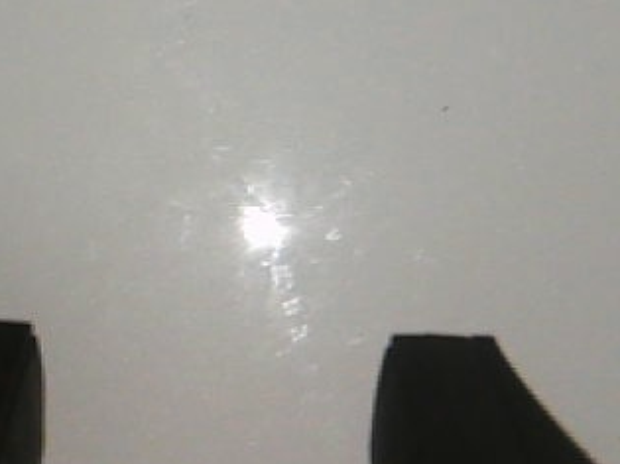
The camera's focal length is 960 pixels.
- camera-to-pixel 10,303 distance: 52 cm
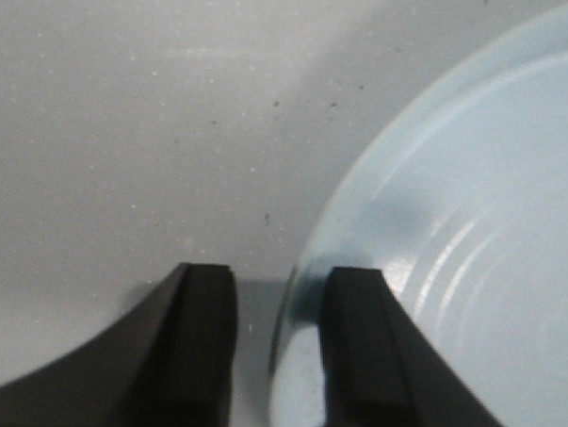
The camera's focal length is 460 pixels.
- camera-to-pixel 43,174 distance: 11 cm
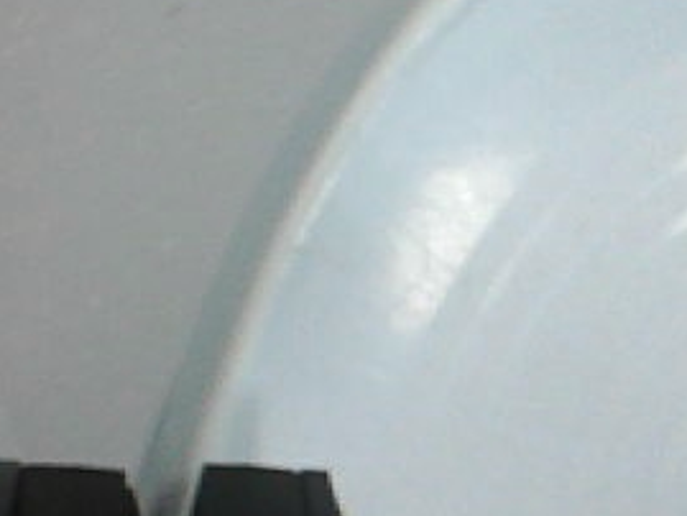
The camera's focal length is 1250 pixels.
- camera-to-pixel 649,1 distance: 15 cm
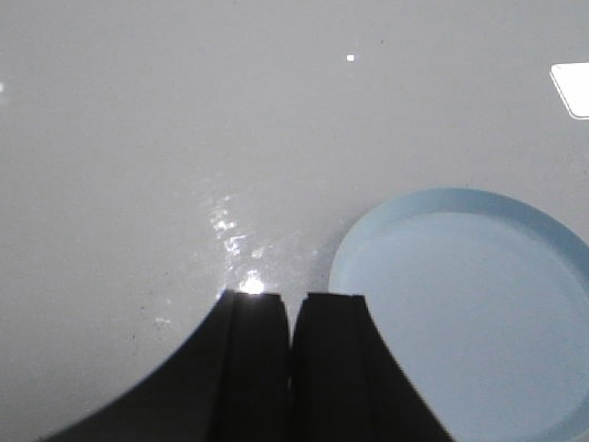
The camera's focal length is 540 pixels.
- camera-to-pixel 38,204 distance: 43 cm
